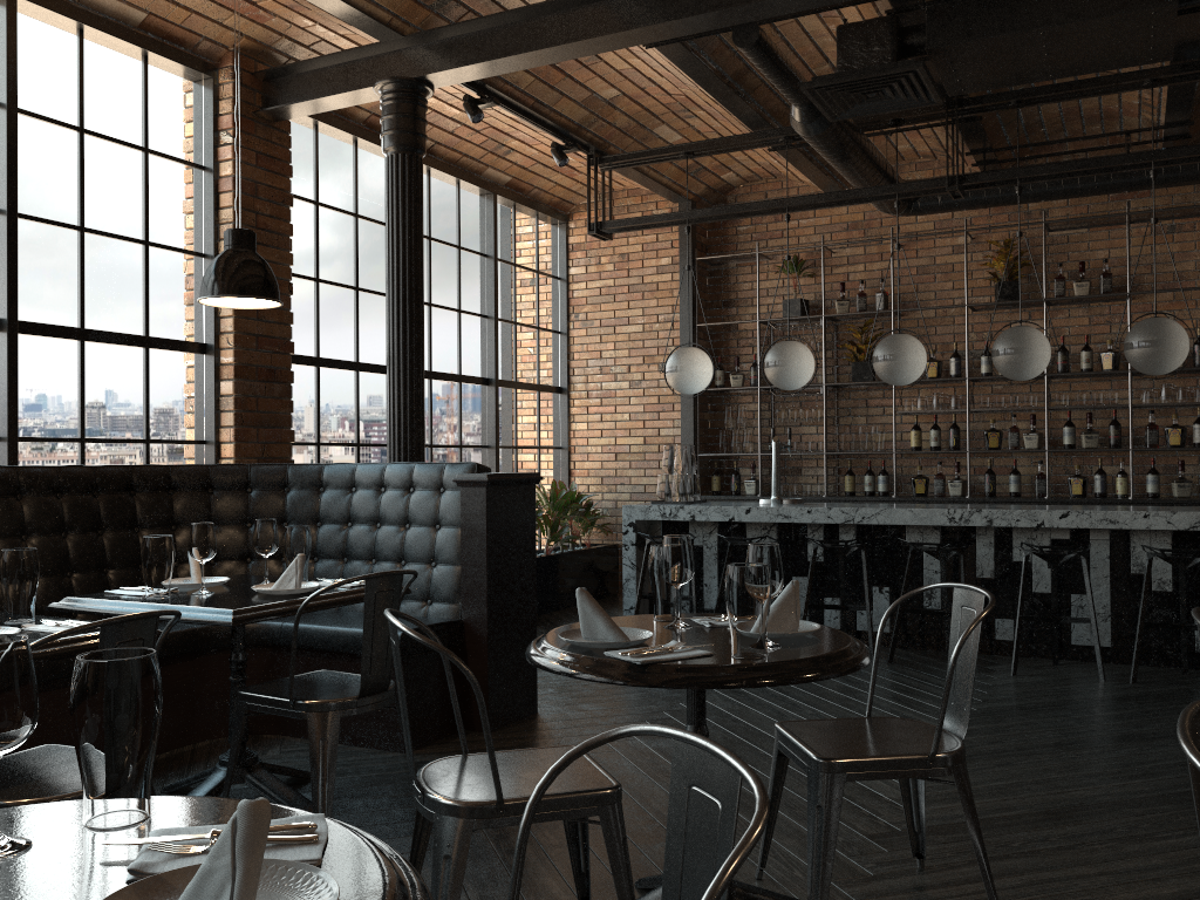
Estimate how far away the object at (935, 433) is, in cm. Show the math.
Endpoints: (935, 414), (935, 451)
Physical size ≈ 29.9 cm
Size in the image = 451 - 414 = 37 px
Focal length ≈ 1040 px
Depth = focal length * physical size / size in the image = 1040 * 29.9 / 37 = 840.4 cm
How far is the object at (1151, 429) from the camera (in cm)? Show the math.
Endpoints: (1151, 409), (1151, 449)
Physical size ≈ 29.3 cm
Size in the image = 449 - 409 = 40 px
Depth = focal length * physical size / size in the image = 1040 * 29.3 / 40 = 761.8 cm
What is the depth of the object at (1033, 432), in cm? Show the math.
Endpoints: (1033, 413), (1033, 450)
Physical size ≈ 28.2 cm
Size in the image = 450 - 413 = 37 px
Depth = focal length * physical size / size in the image = 1040 * 28.2 / 37 = 792.6 cm
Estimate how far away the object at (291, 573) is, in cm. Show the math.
Endpoints: (251, 589), (308, 564)
Physical size ≈ 21.7 cm
Size in the image = sqrt((308 - 251)^2 + (589 - 564)^2) = 62 px
Depth = focal length * physical size / size in the image = 1040 * 21.7 / 62 = 364.0 cm
